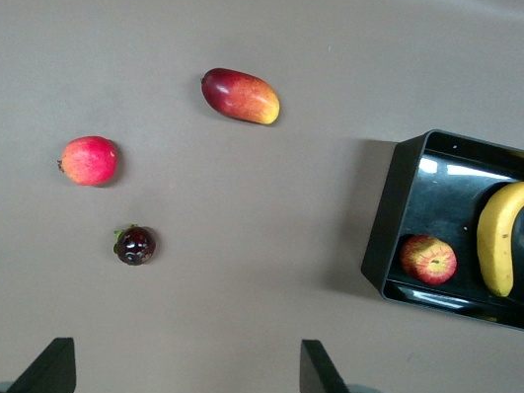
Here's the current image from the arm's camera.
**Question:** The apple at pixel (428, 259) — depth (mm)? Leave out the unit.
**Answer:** 562

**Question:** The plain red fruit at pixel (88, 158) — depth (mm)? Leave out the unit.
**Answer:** 542

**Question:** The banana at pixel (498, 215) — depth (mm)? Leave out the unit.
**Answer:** 574

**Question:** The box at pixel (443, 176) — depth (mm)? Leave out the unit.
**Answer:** 611

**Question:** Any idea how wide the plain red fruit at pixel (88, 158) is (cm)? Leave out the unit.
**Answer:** 8.2

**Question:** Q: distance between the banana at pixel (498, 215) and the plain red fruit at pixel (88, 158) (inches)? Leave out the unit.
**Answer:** 24.3

